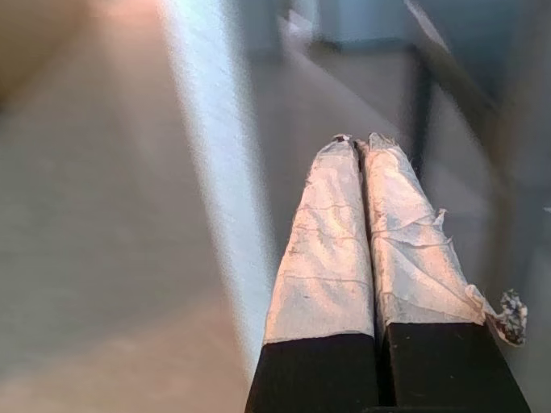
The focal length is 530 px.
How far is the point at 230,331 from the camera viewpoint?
1025 millimetres

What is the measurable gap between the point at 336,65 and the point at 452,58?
154.8 cm

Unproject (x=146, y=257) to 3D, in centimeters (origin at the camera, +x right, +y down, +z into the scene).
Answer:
(-29.5, 11.7, 123.3)

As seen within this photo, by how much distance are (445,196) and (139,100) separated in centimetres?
120.0

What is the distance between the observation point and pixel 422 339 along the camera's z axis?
8.0 centimetres

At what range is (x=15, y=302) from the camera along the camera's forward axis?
1.166m

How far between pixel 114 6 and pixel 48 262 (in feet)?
7.626

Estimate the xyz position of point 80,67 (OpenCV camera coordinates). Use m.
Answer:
(-0.853, -0.612, 2.328)

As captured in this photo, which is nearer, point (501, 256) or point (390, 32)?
point (501, 256)

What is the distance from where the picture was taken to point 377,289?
0.302 ft

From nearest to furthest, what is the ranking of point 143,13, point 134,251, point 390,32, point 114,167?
point 134,251
point 114,167
point 390,32
point 143,13

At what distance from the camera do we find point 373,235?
0.101 meters

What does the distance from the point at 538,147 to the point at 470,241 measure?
2.689 ft

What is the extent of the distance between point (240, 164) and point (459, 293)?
0.315 metres

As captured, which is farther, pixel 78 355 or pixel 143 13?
pixel 143 13

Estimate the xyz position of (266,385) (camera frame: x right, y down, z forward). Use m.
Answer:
(-0.001, 0.026, 0.077)

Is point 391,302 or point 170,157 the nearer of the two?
point 391,302

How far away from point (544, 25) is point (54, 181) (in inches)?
58.41

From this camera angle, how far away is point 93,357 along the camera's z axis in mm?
1019

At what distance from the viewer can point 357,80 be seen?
189.9 cm

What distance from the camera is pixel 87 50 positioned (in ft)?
8.218

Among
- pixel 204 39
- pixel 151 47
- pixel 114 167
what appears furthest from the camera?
pixel 151 47

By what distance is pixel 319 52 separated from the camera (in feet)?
7.113
